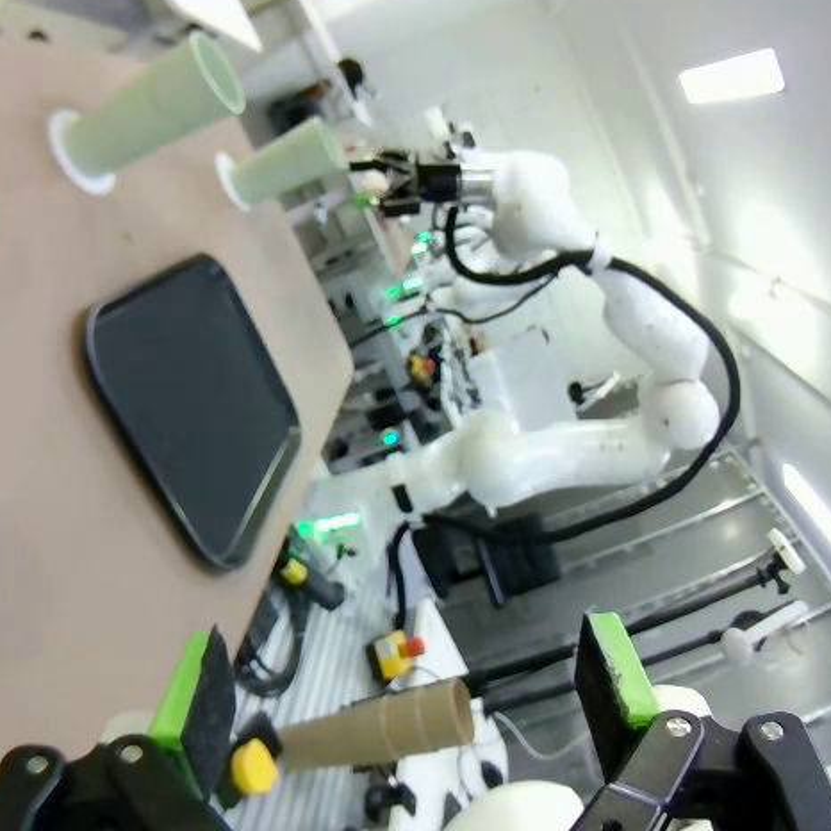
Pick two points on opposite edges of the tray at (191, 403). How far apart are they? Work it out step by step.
Real size ≈ 26.3 cm
Edge pixels: (138, 287), (263, 521)
Size in pixels = √((263 - 138)² + (521 - 287)²) = 265 px
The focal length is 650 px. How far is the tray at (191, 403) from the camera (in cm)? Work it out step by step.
Distance from the camera = focal length · real size / size in pixels = 650 · 26.3 / 265 = 64.5 cm
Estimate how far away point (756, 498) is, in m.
3.330
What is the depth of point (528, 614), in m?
3.559
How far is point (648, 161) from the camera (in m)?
3.644
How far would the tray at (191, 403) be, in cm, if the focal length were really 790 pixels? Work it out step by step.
Distance from the camera = focal length · real size / size in pixels = 790 · 26.3 / 265 = 78.4 cm
